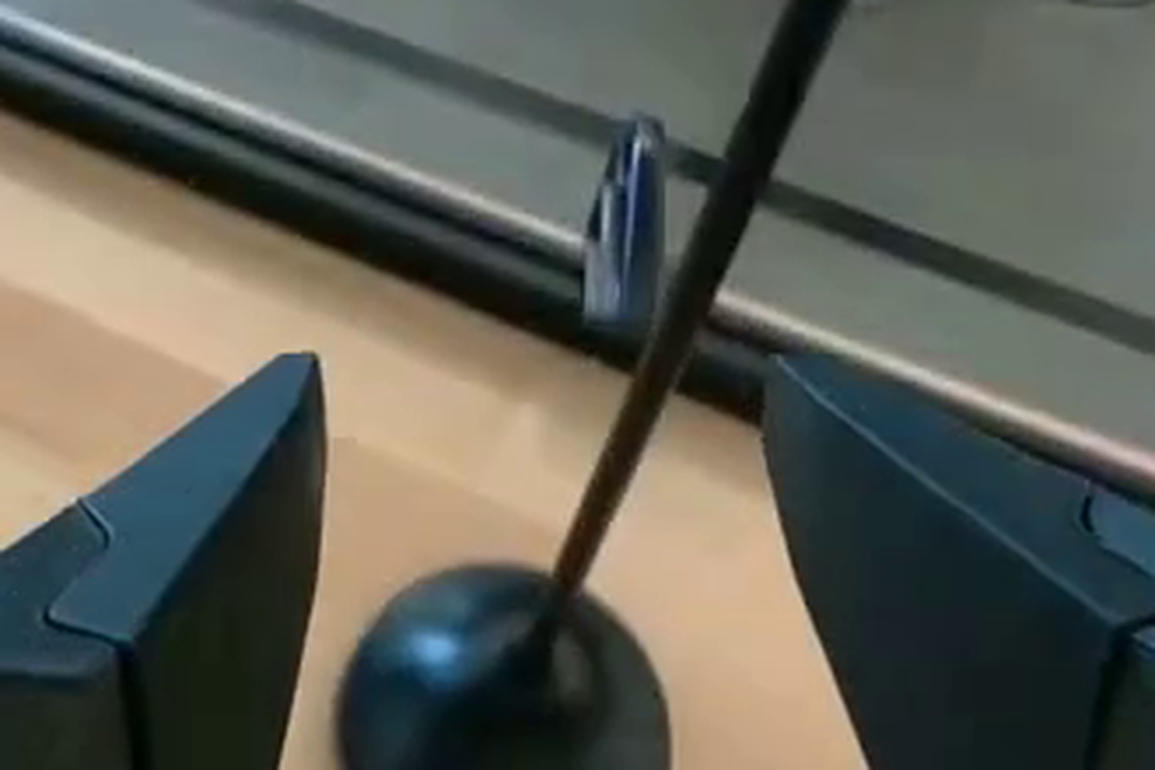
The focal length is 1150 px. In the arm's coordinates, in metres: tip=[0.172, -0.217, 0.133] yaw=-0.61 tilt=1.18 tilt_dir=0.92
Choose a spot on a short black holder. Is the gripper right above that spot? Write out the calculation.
Short black holder: pixel (505, 729)
Spot straight below the gripper: below the picture
Error right in the picture ≈ 0.011 m
Error up in the picture ≈ 0.027 m
Picture right, in the arm's axes = (cos(yaw), sin(yaw)) = (cos(-0.61), sin(-0.61)) = (0.820, -0.573)
Picture up, in the arm's axes = (-sin(yaw), cos(yaw)) = (0.573, 0.820)
Move = error right · picture right + error up · picture up = 0.011 · (0.820, -0.573) + 0.027 · (0.573, 0.820) = (0.024, 0.016) m
Goal = tip + move = (0.172, -0.217) + (0.024, 0.016) = (0.196, -0.201) m
Length of the move = √(0.024² + 0.016²) = 0.029 m
Lined up (within 0.02 m)? 0.029 ≥ 0.02, so no
